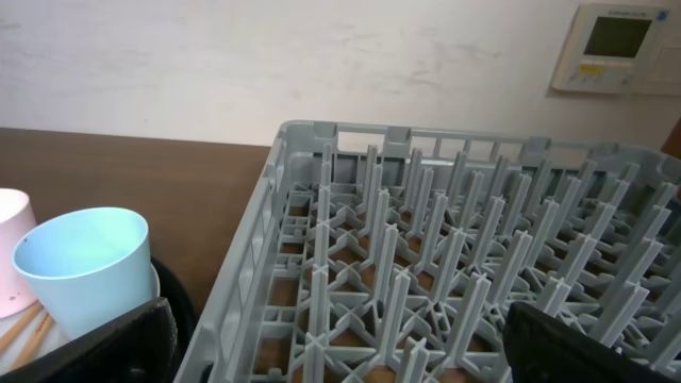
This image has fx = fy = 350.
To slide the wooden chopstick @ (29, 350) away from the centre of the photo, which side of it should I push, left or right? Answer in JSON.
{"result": "right"}
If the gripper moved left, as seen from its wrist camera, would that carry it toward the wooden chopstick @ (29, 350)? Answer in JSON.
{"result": "yes"}
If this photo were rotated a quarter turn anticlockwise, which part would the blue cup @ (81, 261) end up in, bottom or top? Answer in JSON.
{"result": "bottom"}
